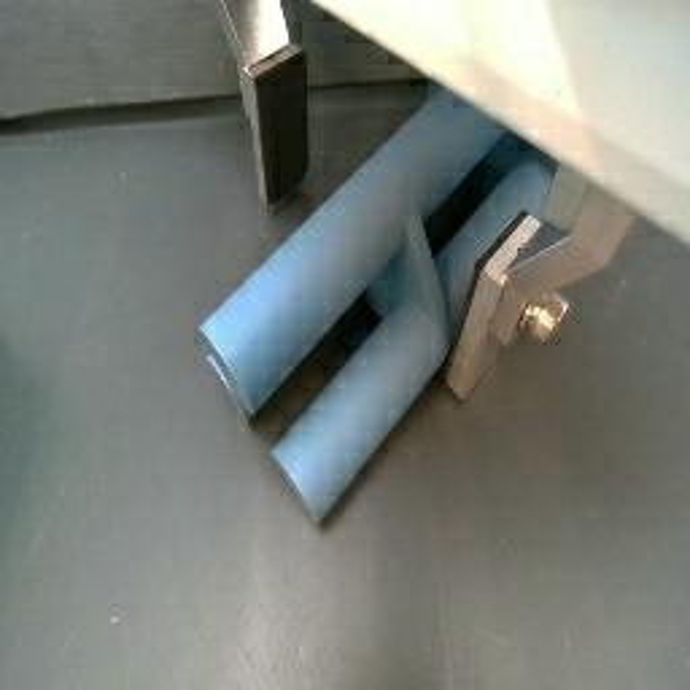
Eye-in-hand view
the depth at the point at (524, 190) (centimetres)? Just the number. 13.6
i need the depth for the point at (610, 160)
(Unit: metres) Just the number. 0.061
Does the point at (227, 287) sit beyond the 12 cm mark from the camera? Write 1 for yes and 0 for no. 1
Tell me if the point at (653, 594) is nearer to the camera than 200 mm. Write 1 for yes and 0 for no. 1
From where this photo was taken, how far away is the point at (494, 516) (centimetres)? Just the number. 11.4
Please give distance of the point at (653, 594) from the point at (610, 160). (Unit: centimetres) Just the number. 8.8
